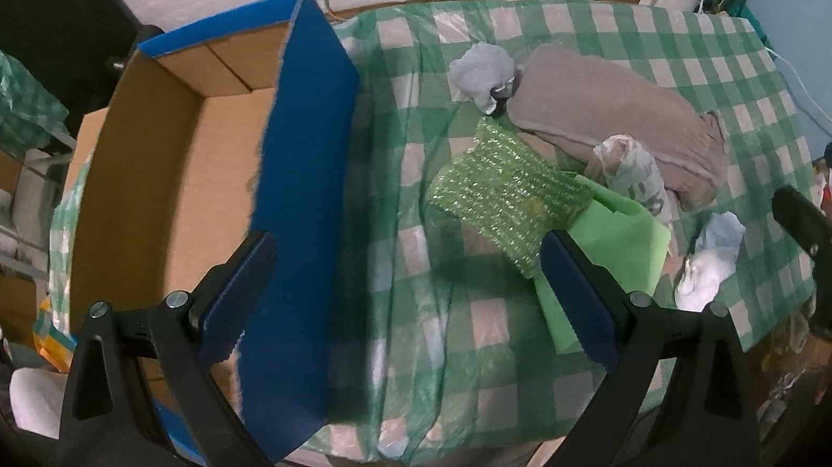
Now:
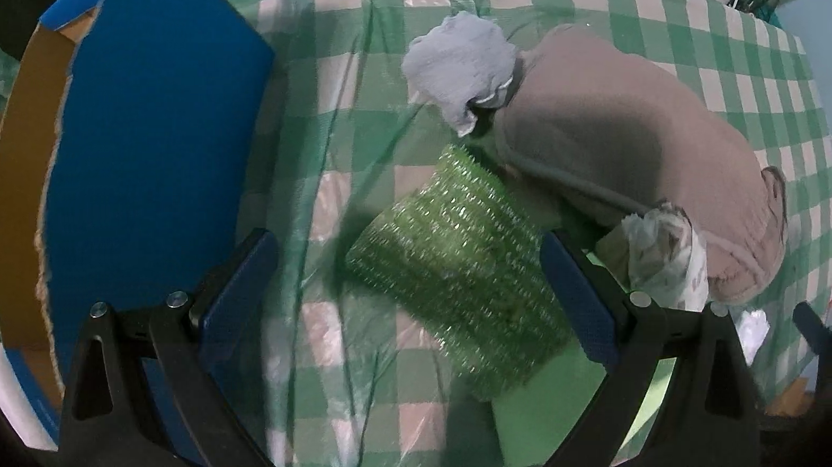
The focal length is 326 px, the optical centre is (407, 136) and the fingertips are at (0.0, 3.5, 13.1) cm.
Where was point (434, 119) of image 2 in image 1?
[469, 109]
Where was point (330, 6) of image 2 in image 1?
[392, 45]
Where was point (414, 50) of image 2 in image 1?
[457, 65]
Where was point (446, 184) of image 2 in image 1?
[483, 142]
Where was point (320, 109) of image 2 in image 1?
[398, 107]
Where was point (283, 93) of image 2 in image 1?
[370, 100]
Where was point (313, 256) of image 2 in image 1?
[404, 196]
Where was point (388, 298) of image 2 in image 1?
[456, 215]
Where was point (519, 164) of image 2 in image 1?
[524, 125]
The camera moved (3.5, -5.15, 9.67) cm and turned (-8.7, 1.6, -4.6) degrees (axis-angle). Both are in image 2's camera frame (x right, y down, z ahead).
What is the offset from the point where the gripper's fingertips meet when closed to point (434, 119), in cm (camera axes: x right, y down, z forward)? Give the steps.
In image 1: (469, 109)
Lens distortion: small
Corrected for the turn = (469, 109) rotated by (8.7, -1.6, 4.6) degrees = (465, 63)
Shift in y = 63 - 119 = -56 px
Pixels from centre = 63 - 136 = -73 px
Depth = (focal length · move down - pixels from centre · move ahead) / shift = (326 · (-5.15) - (-73) · 9.67) / (-56) = (-1678.9 - (-705.91)) / (-56) = -972.99 / (-56) = 17.4 cm
Right of the camera = (x - centre x) · depth / focal length = (434 - 407) · 17.4 / 326 = 1.4 cm
Down from the camera = (y - centre y) · depth / focal length = (119 - 136) · 17.4 / 326 = -0.9 cm
From the fingertips = (right, down, depth) - fingertips = (1.4, -0.9, 17.4) - (0.0, 3.5, 13.1) = (1.4, -4.4, 4.3) cm
Would closing now pinch that exact spot? no
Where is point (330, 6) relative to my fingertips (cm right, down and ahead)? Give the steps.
In image 1: (392, 45)
Lens distortion: too large to triangulate
Depth by eye ≈ 18.9 cm
Right of the camera ≈ -4.9 cm
Down from the camera ≈ -8.2 cm
From the fingertips = (right, down, depth) - fingertips = (-4.9, -8.2, 18.9) - (0.0, 3.5, 13.1) = (-4.9, -11.7, 5.8) cm
Would closing now pinch that exact spot? no
